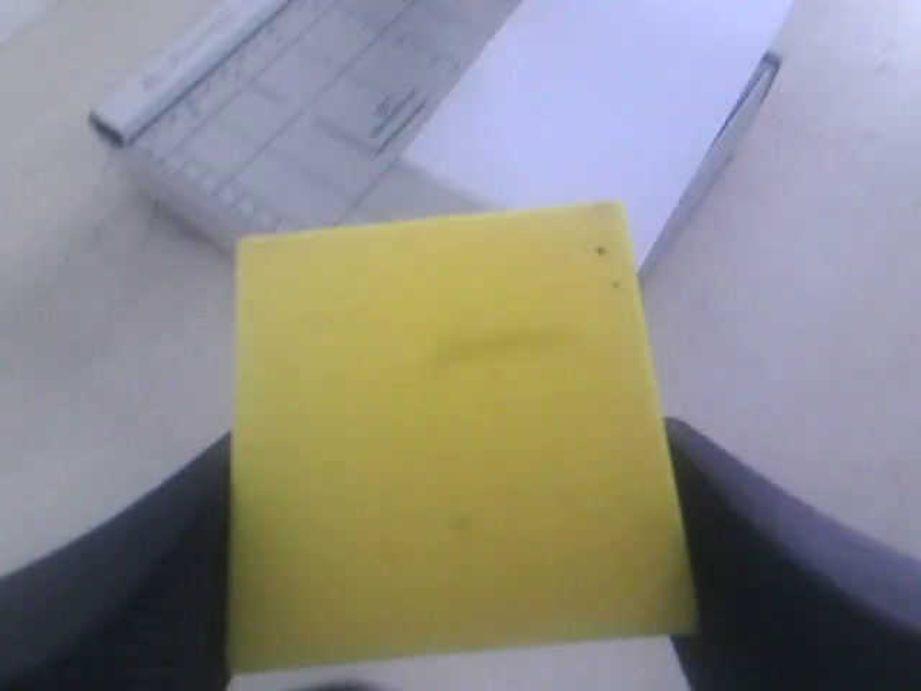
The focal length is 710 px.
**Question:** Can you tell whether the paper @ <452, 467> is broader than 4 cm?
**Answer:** Yes.

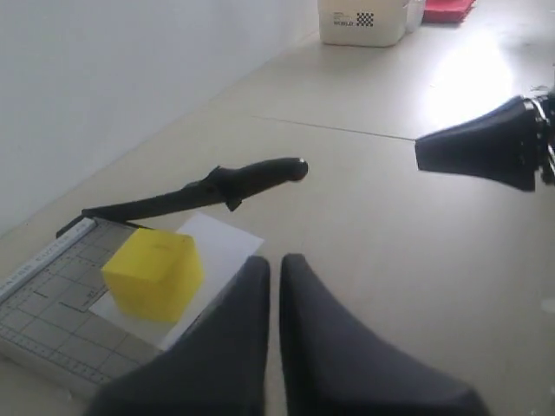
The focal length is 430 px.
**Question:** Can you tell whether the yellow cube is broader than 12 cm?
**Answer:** No.

